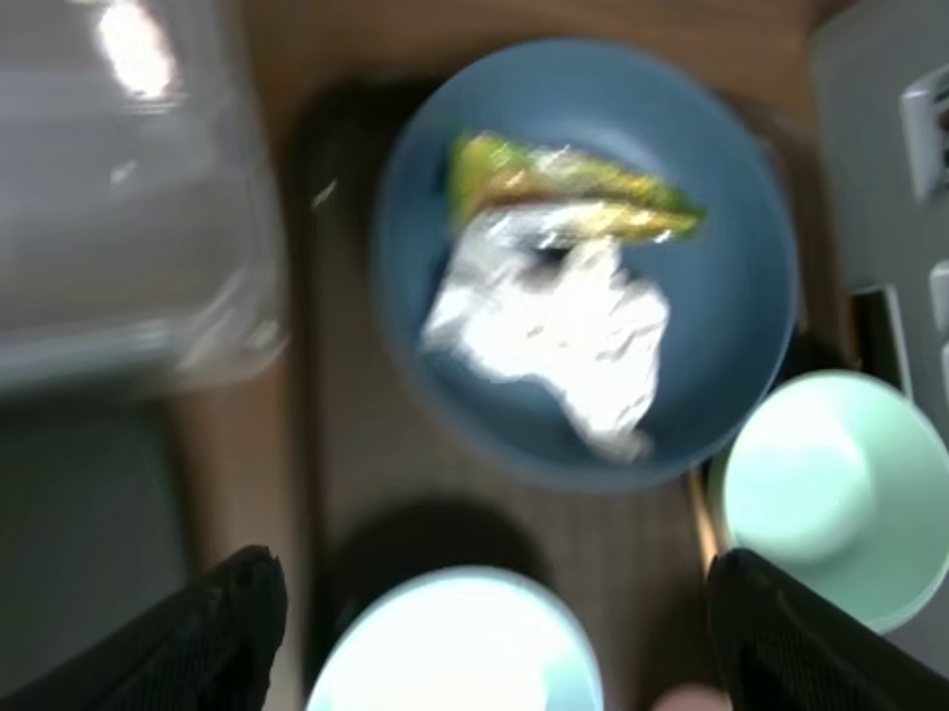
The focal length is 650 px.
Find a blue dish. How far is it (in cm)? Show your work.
Pixel: (558, 91)
Endpoints: (405, 131), (762, 393)
Apparent size = √((762 − 405)² + (393 − 131)²) = 443 px
True size ≈ 19.9 cm
Depth = focal length × true size ÷ apparent size = 650 × 19.9 ÷ 443 = 29.2 cm
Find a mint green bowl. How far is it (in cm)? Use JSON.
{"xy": [835, 494], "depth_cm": 34.6}
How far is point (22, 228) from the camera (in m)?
0.266
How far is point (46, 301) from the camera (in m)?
0.265
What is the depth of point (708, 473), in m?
0.337
